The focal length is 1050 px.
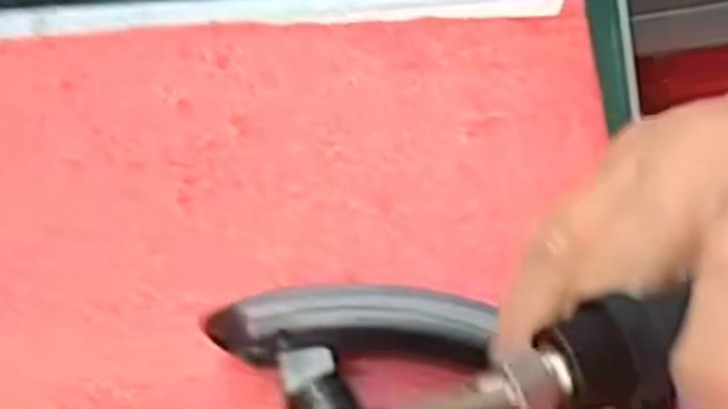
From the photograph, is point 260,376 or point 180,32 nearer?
point 260,376

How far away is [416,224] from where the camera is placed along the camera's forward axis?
0.926 feet

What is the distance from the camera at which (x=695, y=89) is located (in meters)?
0.686

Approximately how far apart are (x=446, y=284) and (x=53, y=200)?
0.111 meters

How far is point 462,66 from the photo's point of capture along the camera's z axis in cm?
30.2

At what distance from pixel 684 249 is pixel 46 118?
0.185 metres

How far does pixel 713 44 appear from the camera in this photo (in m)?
0.684

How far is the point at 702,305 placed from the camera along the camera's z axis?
0.192 meters

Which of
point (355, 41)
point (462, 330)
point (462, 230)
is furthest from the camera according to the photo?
point (355, 41)

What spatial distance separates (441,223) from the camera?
28.2 cm

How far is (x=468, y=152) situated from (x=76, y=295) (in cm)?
11.1

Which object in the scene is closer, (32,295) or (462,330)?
(462,330)

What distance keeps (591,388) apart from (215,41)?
167mm

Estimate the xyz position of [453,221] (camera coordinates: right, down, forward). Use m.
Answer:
(0.024, 0.005, 0.282)

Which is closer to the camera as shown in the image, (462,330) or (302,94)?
(462,330)

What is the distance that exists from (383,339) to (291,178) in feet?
0.204

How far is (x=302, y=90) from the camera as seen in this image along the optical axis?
0.302 meters

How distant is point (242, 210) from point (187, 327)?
3.5 cm

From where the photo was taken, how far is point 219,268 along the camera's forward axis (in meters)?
0.281

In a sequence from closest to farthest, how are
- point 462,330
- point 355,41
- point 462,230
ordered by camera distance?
point 462,330
point 462,230
point 355,41

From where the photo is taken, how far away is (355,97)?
30.0 centimetres

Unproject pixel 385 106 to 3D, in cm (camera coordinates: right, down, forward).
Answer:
(0.6, -2.8, 29.8)

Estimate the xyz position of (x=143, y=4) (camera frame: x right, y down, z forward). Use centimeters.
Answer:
(-6.8, -6.2, 33.2)
